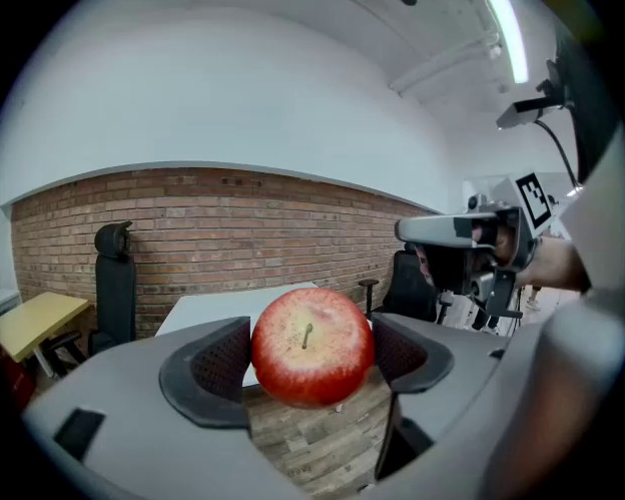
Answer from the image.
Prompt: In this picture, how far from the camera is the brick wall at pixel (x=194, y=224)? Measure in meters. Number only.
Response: 0.659

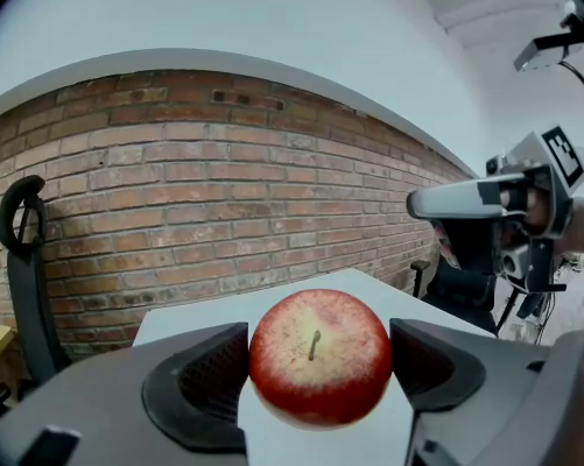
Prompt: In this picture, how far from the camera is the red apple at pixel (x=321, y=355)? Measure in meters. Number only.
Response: 0.057

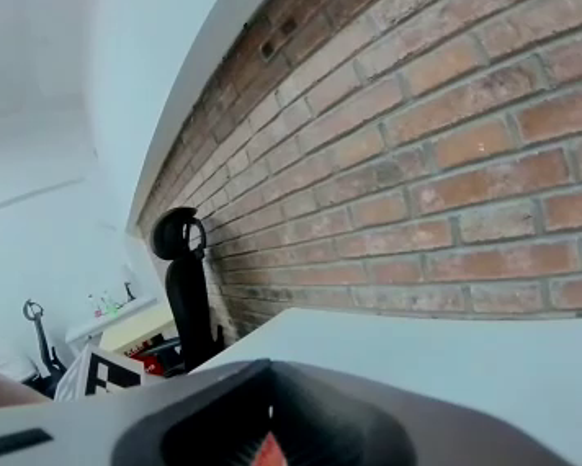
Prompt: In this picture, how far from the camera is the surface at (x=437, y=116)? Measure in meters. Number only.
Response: 0.304

